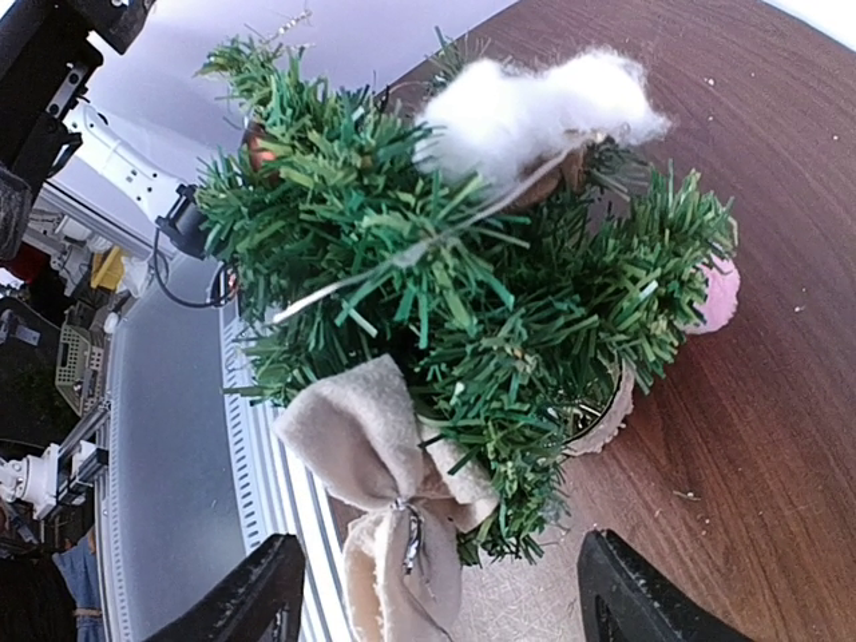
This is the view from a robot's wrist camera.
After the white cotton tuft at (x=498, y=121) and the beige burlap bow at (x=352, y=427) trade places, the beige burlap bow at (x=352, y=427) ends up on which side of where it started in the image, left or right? Right.
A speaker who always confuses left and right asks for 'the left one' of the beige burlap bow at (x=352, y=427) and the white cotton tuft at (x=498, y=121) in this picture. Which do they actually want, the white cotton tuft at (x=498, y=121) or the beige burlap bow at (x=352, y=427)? The white cotton tuft.
